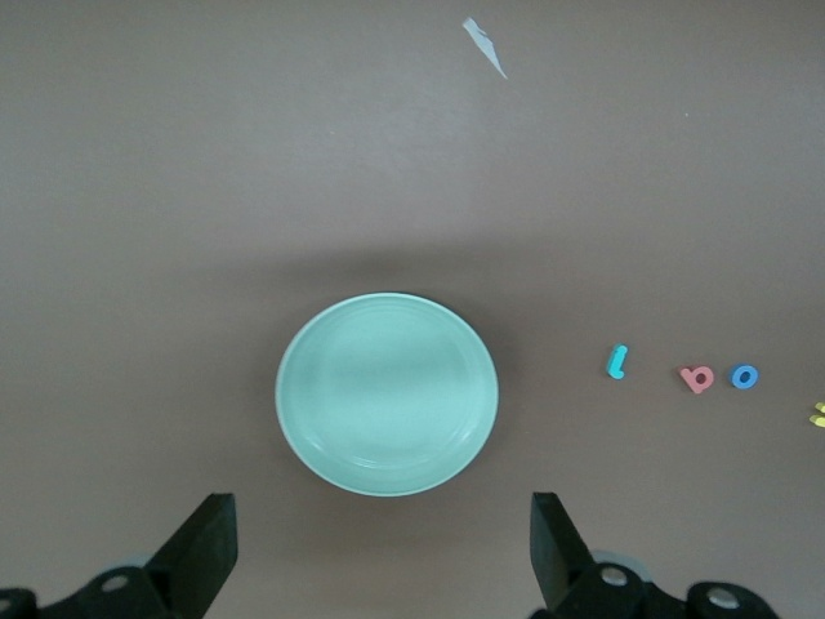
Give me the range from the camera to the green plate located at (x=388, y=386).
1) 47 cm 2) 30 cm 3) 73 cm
1
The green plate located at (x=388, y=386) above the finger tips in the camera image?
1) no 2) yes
2
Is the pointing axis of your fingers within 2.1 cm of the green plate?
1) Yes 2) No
2
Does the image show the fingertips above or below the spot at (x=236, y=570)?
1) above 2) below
1
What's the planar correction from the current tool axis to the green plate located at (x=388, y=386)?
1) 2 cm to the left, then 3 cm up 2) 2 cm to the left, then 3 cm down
2
